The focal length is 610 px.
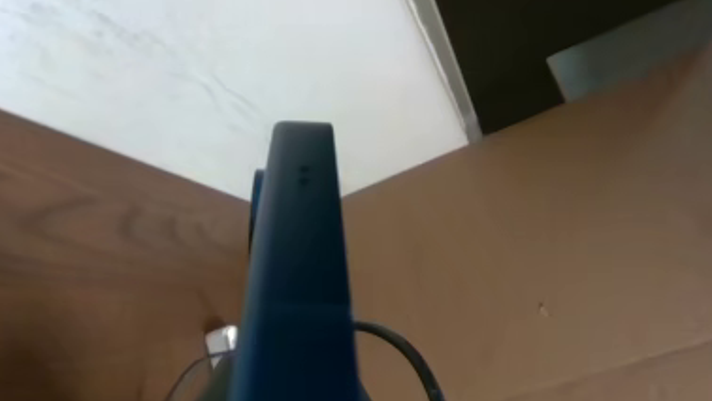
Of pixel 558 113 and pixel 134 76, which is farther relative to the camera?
pixel 558 113

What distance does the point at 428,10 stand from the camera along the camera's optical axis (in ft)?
2.13

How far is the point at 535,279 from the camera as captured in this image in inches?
39.58

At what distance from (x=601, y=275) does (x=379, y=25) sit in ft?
1.90

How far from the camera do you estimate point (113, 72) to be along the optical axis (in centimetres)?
52.4

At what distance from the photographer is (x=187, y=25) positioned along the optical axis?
499mm

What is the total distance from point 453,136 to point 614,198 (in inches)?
10.35

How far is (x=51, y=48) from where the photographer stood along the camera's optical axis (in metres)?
0.46

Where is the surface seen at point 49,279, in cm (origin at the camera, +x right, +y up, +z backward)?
(-26.2, -6.8, -50.0)

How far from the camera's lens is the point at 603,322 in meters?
0.96

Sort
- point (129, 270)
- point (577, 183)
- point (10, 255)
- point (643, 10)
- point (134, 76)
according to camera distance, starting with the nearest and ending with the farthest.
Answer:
point (10, 255) < point (134, 76) < point (129, 270) < point (643, 10) < point (577, 183)

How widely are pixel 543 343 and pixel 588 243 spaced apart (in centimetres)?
16.9

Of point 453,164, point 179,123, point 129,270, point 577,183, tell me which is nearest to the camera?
point 129,270

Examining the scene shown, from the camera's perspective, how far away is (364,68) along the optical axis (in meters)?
0.69

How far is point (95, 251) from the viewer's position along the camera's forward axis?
57.3 cm

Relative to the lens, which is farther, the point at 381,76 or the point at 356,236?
the point at 356,236

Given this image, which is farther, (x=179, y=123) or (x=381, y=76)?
(x=381, y=76)

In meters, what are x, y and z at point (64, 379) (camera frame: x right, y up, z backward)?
(-0.234, -0.144, -0.475)

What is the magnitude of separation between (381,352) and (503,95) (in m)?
0.48

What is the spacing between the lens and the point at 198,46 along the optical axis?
0.53m

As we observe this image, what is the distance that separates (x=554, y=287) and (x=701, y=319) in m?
0.20

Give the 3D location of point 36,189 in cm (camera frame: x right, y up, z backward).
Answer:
(-28.8, 1.0, -52.4)

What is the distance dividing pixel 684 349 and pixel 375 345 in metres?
0.45
